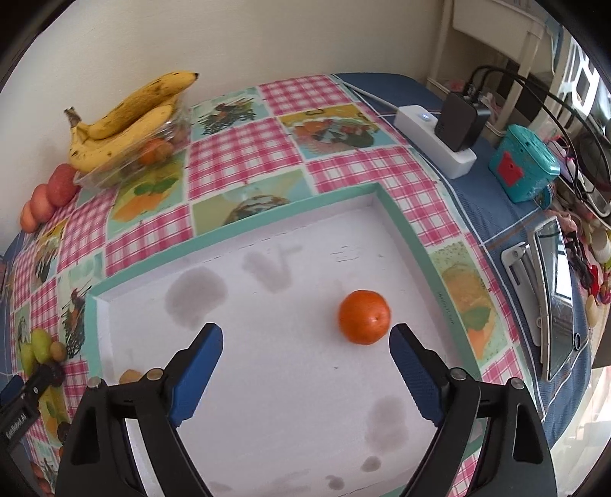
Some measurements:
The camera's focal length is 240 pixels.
The width across the orange works out to 3 cm.
A straight line from the white power strip at pixel [439, 142] to the orange at pixel [365, 316] would be 22 cm long.
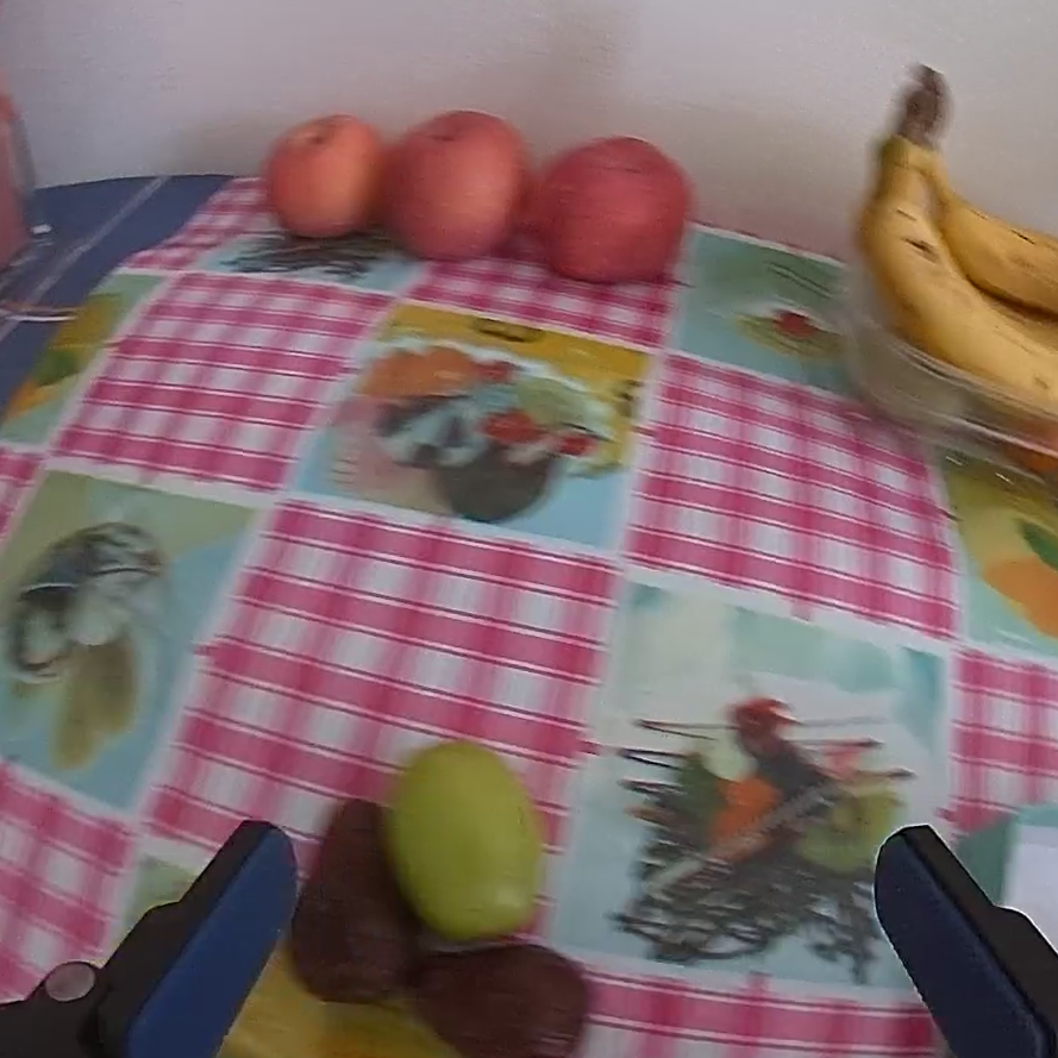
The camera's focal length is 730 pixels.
The width across the green oval fruit works out to 4 cm.
A straight line from the green oval fruit at pixel [463, 841] to the checked cloth at pixel [449, 518] would be 12 cm long.
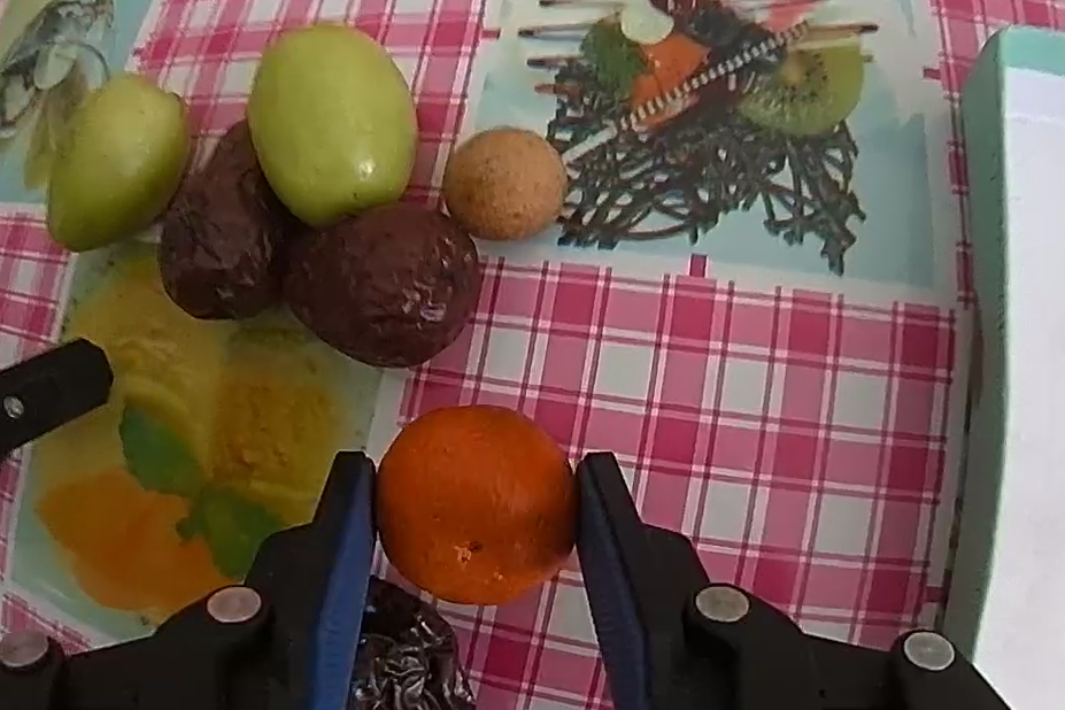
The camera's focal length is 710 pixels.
The width across the tan round fruit works out to 3 cm.
A straight line from the tan round fruit at pixel [504, 182] to the orange mandarin at pixel [473, 515] would be 7 cm long.
